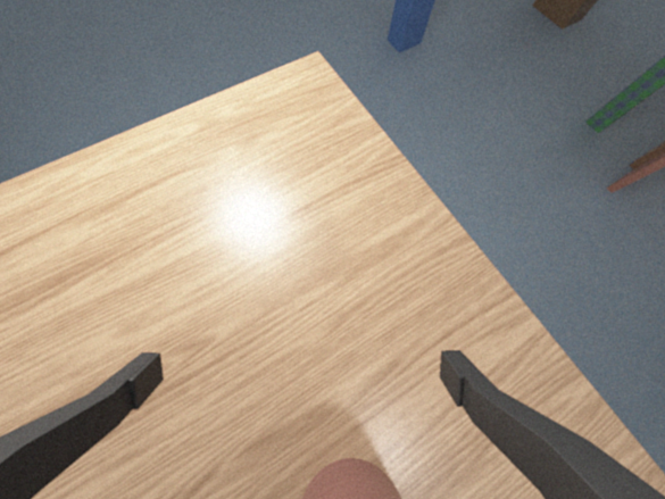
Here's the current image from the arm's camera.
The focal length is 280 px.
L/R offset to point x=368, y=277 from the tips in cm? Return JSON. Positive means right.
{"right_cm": 5.4}
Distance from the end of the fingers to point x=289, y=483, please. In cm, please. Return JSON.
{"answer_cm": 19.2}
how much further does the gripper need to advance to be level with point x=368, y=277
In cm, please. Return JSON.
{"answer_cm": 17.3}
